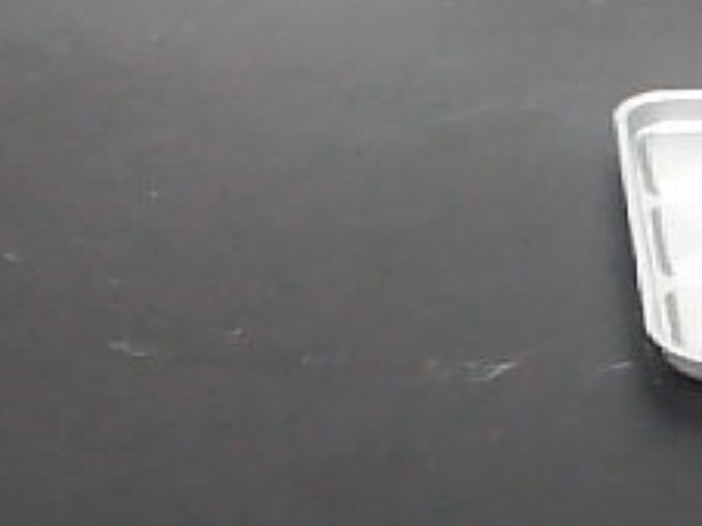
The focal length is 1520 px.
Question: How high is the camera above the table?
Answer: ~22.2 centimetres

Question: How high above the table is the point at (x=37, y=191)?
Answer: ~0.0 centimetres

